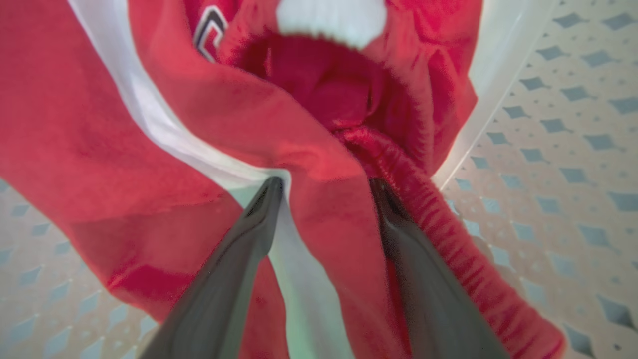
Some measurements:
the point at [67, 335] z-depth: 3.2 inches.
